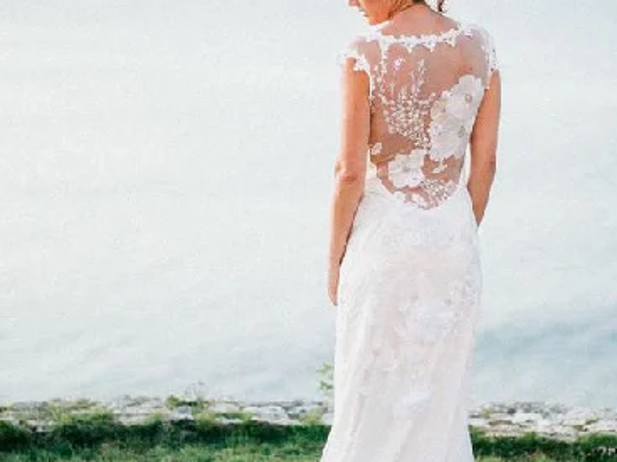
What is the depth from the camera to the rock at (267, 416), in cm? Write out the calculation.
Edges: (242, 411), (291, 417)
Real size across the line of sight ~ 33.7 cm
Apparent size = sqrt((291 - 242)**2 + (417 - 411)**2) = 49 px
Focal length ~ 1180 px
Distance = focal length * real size / apparent size = 1180 * 33.7 / 49 = 811.6 cm
